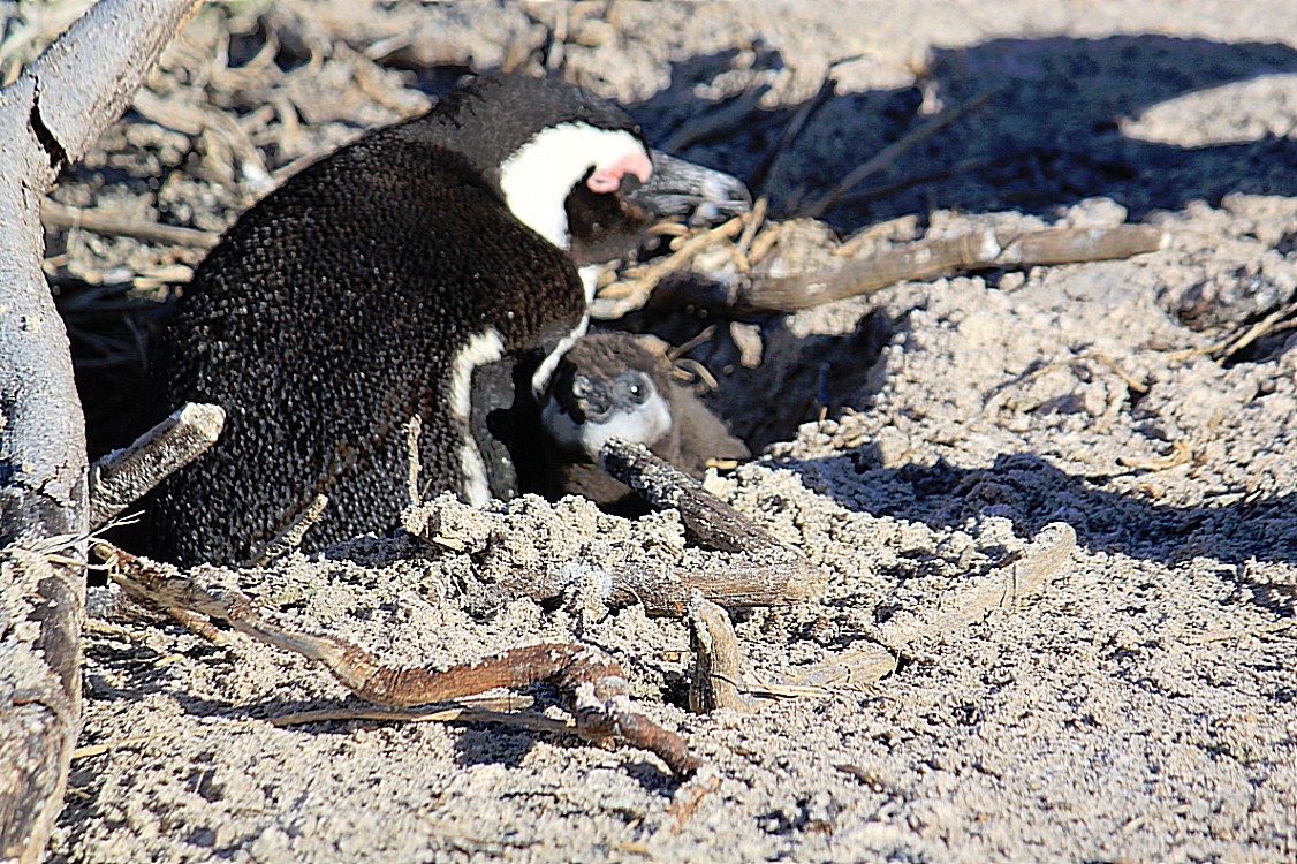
What's the front-to-back distance from pixel <1172, 671> to the adult african penguin located at <389, 309>, relative to the camera? (in centimetres)
20
What's the front-to-back distance from pixel <180, 681> to pixel <344, 387>, relative to the camera? (in centimetres)
18
What depth would a depth sensor at the camera report for the dry plant root located at <421, 687>? (in centimetres)
82
What's the straight distance from the dry plant root located at <421, 687> over to the adult african penguin located at <389, 309>? (in centimetres)
34
Depth of pixel <922, 689> from the viewer? (in centimetres)
86
